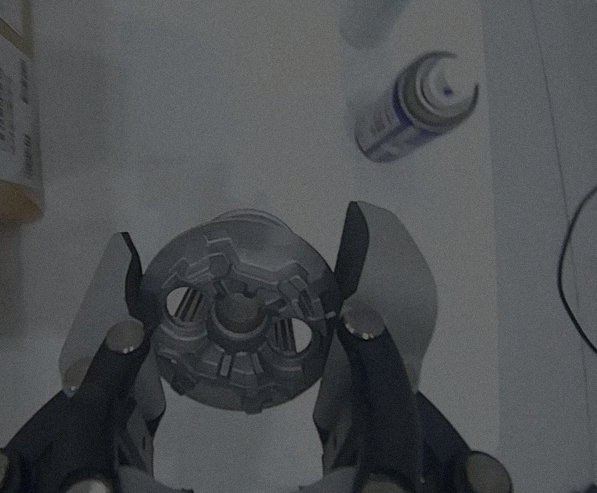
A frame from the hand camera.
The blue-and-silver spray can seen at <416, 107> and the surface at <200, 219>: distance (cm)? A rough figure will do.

17 centimeters

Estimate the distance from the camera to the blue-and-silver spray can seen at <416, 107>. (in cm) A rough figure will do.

22 centimeters

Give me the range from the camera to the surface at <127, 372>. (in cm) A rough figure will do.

8 centimeters

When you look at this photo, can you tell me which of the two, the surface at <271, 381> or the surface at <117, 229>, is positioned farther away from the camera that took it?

the surface at <117, 229>

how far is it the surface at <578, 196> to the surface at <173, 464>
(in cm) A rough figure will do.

96 centimeters

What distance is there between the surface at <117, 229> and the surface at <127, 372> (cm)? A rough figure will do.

24 centimeters

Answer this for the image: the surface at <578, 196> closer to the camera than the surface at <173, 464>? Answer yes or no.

no

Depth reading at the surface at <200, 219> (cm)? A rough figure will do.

30 centimeters

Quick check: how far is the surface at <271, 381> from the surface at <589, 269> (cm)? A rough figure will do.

103 centimeters

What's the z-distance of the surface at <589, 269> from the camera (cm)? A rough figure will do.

92 centimeters

